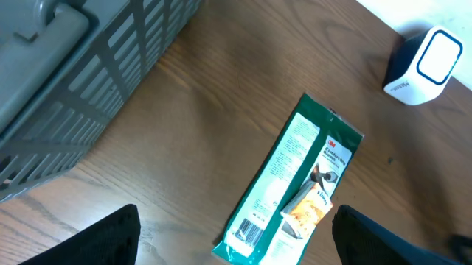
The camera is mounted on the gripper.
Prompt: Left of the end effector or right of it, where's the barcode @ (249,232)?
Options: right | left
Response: right

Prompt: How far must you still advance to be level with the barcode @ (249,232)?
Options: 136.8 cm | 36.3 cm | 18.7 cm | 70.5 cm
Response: 18.7 cm

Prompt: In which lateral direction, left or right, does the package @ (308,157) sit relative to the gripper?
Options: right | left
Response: right

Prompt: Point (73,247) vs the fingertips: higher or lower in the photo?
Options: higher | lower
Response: lower

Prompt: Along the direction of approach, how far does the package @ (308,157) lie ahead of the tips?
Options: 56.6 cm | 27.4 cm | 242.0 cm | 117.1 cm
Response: 27.4 cm

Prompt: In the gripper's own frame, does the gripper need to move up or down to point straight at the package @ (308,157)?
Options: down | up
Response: down

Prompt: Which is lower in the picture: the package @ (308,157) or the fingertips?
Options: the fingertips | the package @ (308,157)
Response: the fingertips

